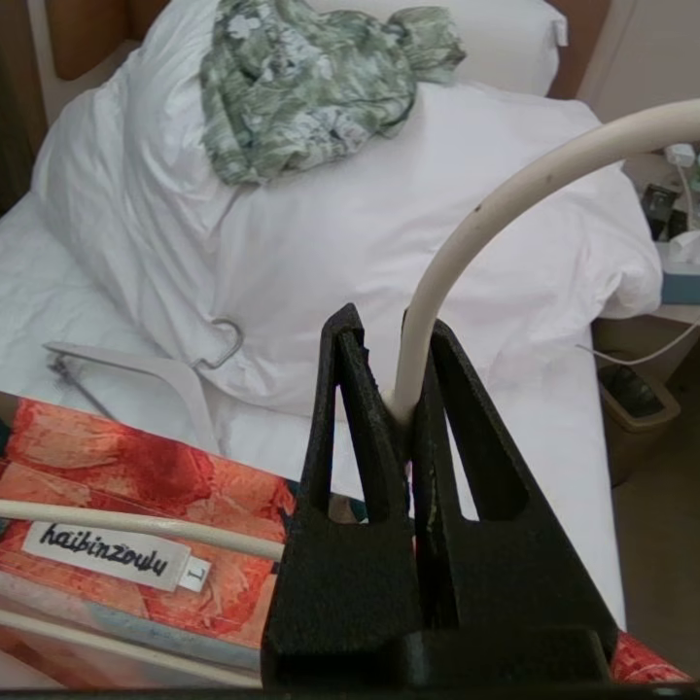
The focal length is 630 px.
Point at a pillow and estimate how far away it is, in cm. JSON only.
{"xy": [515, 35], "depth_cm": 121.7}
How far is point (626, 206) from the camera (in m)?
1.13
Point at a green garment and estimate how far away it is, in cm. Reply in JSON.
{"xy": [312, 74], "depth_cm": 89.4}
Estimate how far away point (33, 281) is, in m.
1.11
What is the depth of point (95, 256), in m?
1.07
